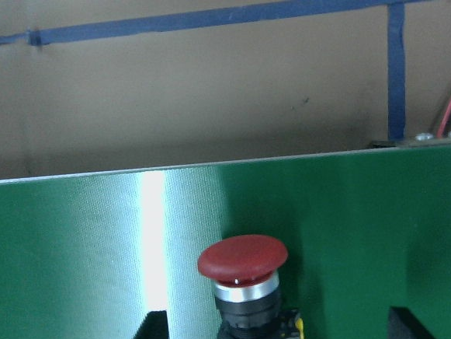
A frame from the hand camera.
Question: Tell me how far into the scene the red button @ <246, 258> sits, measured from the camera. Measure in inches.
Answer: 6.0

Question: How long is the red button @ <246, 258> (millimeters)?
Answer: 38

